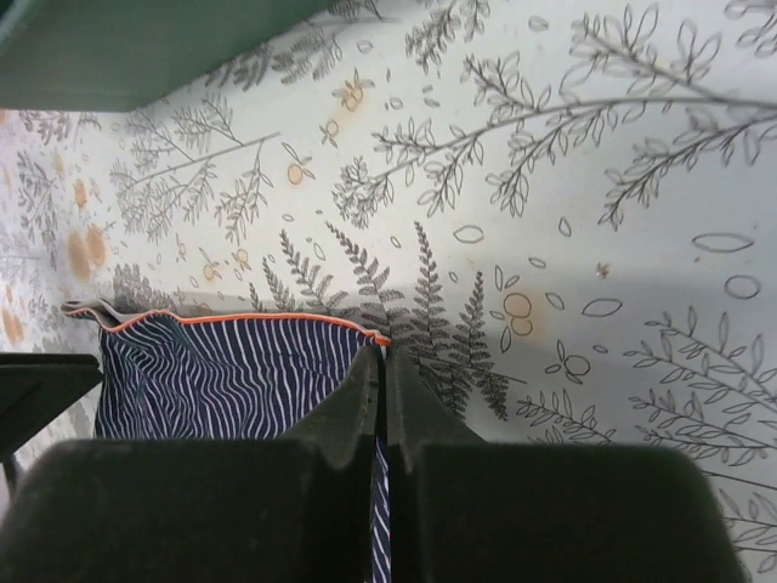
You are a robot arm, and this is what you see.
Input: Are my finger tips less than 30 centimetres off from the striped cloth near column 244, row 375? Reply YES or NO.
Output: YES.
